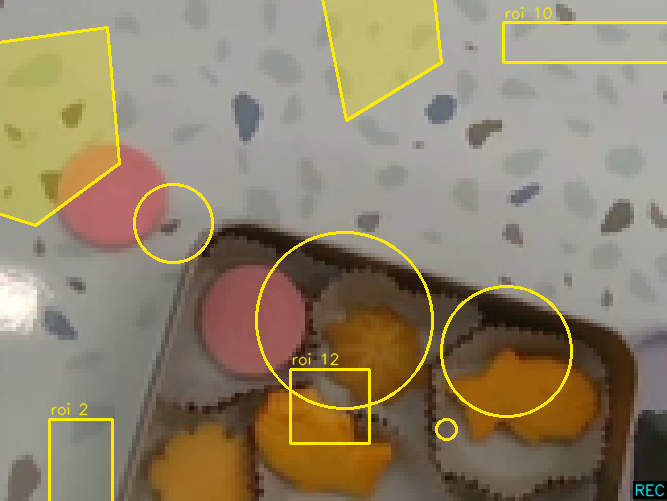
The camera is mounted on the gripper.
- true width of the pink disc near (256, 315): 1.7 in
